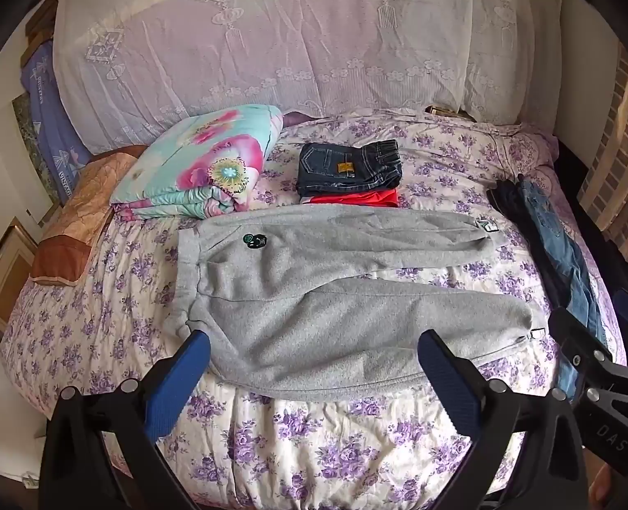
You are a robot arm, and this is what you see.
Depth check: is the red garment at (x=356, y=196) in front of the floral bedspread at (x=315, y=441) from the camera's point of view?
No.

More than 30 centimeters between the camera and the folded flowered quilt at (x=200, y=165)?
Yes.

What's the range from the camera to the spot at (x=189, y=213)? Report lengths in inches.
Its depth is about 21.6 inches.

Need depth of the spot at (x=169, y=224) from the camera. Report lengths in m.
0.548 meters or so.

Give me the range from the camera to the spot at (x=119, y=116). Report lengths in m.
The camera is 0.645 meters from the spot at (x=119, y=116).

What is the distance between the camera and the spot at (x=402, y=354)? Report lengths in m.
Looks like 0.311 meters.

